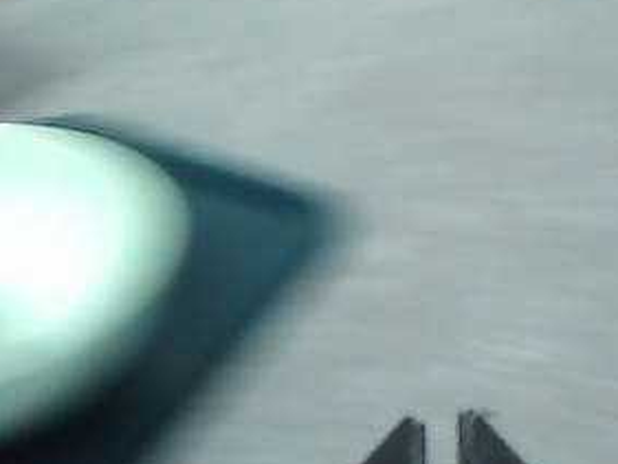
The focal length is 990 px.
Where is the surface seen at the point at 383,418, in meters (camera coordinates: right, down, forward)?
(0.026, 0.066, 0.349)

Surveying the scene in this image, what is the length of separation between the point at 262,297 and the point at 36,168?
0.311ft

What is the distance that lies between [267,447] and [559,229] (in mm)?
176

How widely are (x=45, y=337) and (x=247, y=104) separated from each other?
19.5cm

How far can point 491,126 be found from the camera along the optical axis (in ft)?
1.66

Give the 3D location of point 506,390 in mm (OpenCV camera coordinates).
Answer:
(72, 58, 360)

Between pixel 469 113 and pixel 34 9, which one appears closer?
pixel 469 113

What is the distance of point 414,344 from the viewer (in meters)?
0.38

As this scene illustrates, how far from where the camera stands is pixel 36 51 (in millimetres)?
552

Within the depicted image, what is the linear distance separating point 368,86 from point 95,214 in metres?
0.21

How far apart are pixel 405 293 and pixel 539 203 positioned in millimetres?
94

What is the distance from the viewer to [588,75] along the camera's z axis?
55.4cm

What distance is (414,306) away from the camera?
39.6 centimetres

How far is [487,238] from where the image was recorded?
43.3cm

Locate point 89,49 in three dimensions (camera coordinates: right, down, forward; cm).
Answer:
(-11.7, -9.9, 55.6)

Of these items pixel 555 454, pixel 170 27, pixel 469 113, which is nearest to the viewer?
pixel 555 454

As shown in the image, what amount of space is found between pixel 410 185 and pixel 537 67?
0.483 ft

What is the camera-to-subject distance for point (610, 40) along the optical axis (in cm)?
59.0

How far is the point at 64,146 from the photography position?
14.69 inches

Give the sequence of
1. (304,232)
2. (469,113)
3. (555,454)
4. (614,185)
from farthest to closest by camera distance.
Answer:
(469,113) > (614,185) > (304,232) > (555,454)

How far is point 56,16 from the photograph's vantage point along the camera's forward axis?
58.6cm

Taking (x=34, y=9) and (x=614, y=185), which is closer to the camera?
(x=614, y=185)
